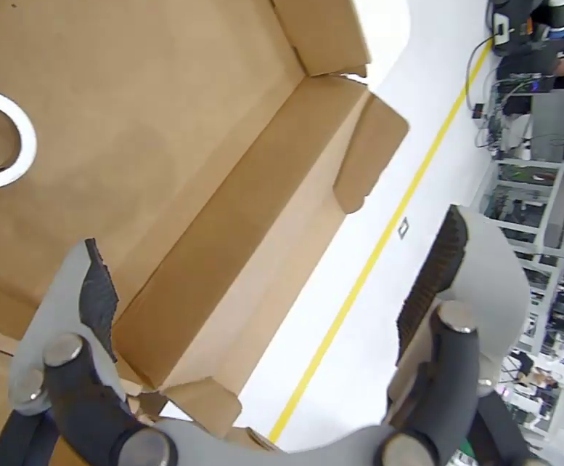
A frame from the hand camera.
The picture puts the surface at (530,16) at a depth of 2.40 meters.
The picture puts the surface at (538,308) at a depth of 2.84 meters.
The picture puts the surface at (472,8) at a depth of 2.26 meters.
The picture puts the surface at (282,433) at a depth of 1.77 meters.
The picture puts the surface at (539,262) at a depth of 3.03 meters.
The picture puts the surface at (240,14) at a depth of 0.27 meters.
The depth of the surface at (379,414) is 2.66 meters.
